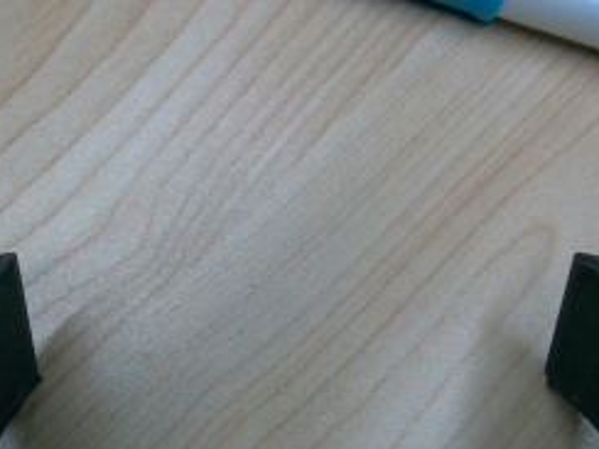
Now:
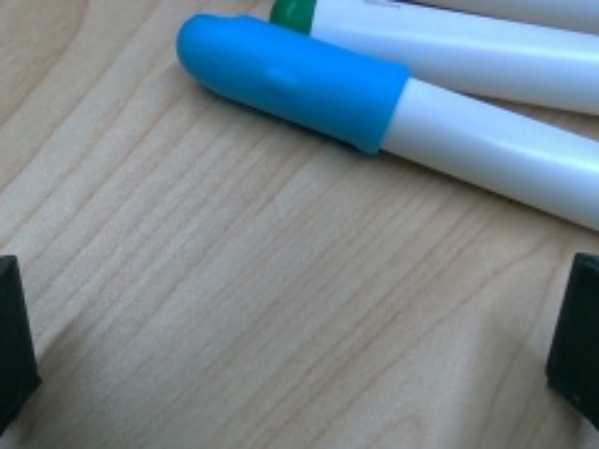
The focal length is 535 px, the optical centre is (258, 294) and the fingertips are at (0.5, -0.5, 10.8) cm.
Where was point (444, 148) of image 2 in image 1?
[560, 8]
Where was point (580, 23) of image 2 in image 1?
out of view
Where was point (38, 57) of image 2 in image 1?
out of view
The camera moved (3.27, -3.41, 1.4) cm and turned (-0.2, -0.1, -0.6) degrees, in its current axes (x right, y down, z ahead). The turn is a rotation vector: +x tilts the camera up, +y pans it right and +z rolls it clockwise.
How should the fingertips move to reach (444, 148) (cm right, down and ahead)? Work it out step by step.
In image 1: (560, 8)
Lens distortion: small
With the camera's turn undone = (560, 8) rotated by (0.2, 0.1, 0.6) degrees = (565, 9)
Shift in y = 9 - 148 = -139 px
Pixels from centre = 9 - 294 = -285 px
Depth = (focal length · move down - pixels from centre · move ahead) / shift = (535 · (-3.41) - (-285) · 1.4) / (-139) = (-1824.35 - (-399)) / (-139) = -1425.35 / (-139) = 10.3 cm
Right of the camera = (x - centre x) · depth / focal length = (444 - 258) · 10.3 / 535 = 3.6 cm
Down from the camera = (y - centre y) · depth / focal length = (148 - 294) · 10.3 / 535 = -2.8 cm
From the fingertips = (right, down, depth) - fingertips = (3.6, -2.8, 10.3) - (0.5, -0.5, 10.8) = (3.1, -2.3, -0.5) cm
Would the fingertips close on that exact spot? no
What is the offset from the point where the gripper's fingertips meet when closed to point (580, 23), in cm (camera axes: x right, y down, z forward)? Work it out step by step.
In image 1: out of view, so can't triangulate
Estimated depth ≈ 11.8 cm
Right of the camera ≈ 7.2 cm
Down from the camera ≈ -6.1 cm
From the fingertips = (right, down, depth) - fingertips = (7.2, -6.1, 11.8) - (0.5, -0.5, 10.8) = (6.7, -5.6, 1.0) cm
Would the fingertips close on that exact spot? no
